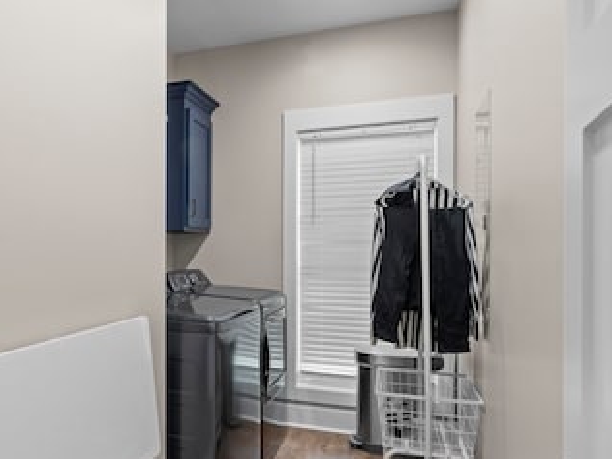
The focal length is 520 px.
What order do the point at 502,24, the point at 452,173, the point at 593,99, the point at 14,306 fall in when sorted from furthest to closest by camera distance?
the point at 452,173 > the point at 502,24 > the point at 14,306 > the point at 593,99

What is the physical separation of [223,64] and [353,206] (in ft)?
4.49

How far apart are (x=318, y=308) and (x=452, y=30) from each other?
1939mm

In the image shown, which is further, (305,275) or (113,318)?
(305,275)

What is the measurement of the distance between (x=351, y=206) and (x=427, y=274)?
49.8 inches

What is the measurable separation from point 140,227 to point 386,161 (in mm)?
2114

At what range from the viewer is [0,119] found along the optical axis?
3.73 feet

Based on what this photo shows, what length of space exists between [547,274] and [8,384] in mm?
1375

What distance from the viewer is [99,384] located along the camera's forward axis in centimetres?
145

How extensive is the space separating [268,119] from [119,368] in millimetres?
2463

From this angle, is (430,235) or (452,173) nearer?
(430,235)

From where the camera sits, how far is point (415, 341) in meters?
2.60

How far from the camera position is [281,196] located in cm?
365

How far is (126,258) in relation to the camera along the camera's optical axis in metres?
1.76

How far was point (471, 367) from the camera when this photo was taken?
117 inches

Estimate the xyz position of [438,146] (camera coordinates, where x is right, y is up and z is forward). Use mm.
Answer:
(766, 510, 3526)

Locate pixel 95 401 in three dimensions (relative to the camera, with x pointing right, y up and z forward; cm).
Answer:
(-62, -51, 143)

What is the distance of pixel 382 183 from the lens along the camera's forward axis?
3.63 meters

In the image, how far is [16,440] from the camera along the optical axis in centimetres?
107

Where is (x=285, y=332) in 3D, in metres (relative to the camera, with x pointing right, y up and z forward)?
(-0.17, -0.71, 3.62)

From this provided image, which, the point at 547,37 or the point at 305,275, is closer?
the point at 547,37

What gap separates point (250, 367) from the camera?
254cm

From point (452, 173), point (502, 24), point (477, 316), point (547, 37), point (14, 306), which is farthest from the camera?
point (452, 173)
